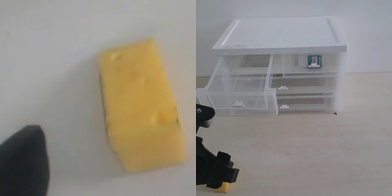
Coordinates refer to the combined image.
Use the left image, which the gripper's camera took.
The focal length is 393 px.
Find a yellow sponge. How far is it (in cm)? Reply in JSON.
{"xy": [140, 105], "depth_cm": 18.7}
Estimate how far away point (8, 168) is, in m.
0.093
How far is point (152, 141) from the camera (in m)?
0.179
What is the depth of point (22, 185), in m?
0.098
